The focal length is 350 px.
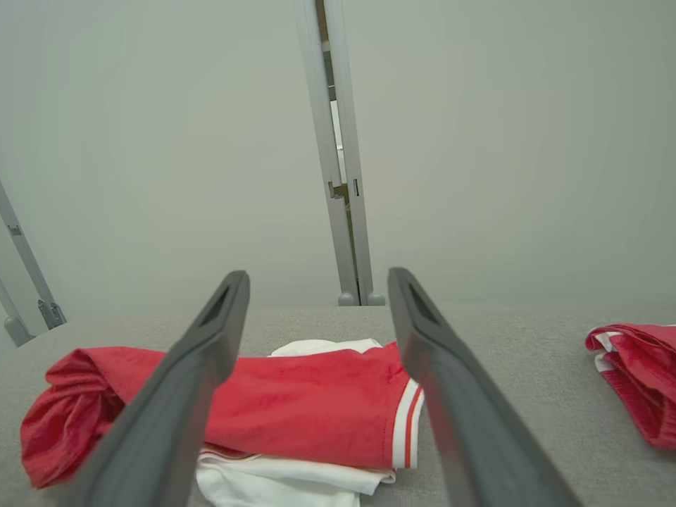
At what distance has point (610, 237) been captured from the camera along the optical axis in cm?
66.8

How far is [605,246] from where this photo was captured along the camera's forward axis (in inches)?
26.59

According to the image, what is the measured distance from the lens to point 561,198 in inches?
26.02

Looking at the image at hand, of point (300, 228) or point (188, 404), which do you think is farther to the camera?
point (300, 228)

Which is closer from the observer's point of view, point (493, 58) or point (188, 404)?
point (188, 404)

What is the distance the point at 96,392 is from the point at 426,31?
2.284ft

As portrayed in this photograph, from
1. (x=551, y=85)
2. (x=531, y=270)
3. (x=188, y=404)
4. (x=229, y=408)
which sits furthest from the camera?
(x=531, y=270)

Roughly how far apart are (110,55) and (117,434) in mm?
938

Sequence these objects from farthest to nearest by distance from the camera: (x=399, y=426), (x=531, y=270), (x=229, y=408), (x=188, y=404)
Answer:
1. (x=531, y=270)
2. (x=229, y=408)
3. (x=399, y=426)
4. (x=188, y=404)

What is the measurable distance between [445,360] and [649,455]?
0.28 meters

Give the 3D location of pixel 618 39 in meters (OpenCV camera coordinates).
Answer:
(0.438, -0.335, 0.559)

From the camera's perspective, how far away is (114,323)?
0.56 meters

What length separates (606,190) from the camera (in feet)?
2.10

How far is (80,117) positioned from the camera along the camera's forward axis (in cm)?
79.1

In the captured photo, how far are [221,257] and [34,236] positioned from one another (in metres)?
0.65

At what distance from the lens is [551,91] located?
0.60 m

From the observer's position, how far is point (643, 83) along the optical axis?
0.57 m

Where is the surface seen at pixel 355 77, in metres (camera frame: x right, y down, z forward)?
(0.033, -0.330, 0.654)

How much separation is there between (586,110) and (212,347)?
732mm

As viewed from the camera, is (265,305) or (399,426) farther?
(265,305)

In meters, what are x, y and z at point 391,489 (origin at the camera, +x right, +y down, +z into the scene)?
(0.037, 0.166, 0.246)

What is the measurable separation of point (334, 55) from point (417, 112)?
18.9 cm

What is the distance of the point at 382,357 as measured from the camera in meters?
0.31
